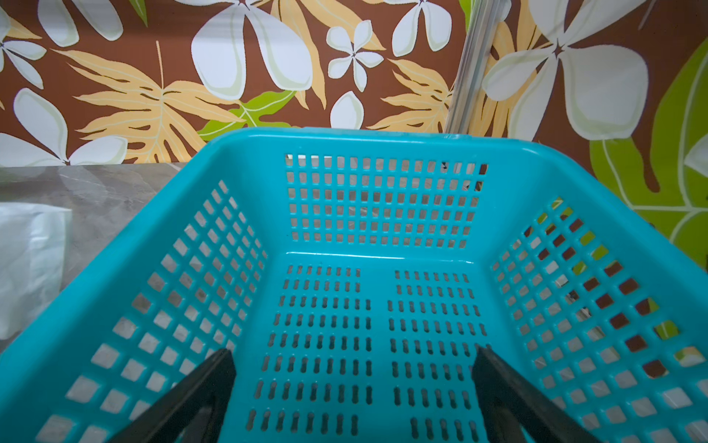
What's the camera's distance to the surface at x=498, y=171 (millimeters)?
In camera coordinates, the surface at x=498, y=171 has a depth of 208 mm.
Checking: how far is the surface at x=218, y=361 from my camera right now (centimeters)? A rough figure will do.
The surface at x=218, y=361 appears at a camera distance of 9 cm.
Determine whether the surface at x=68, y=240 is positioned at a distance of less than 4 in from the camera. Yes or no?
no
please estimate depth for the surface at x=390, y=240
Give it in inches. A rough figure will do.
The range from the camera to the surface at x=390, y=240 is 10 in.
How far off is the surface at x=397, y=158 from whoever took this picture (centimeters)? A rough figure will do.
The surface at x=397, y=158 lies at roughly 20 cm from the camera.
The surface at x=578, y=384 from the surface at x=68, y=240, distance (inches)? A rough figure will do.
The actual distance between the surface at x=578, y=384 and the surface at x=68, y=240 is close to 19 in.
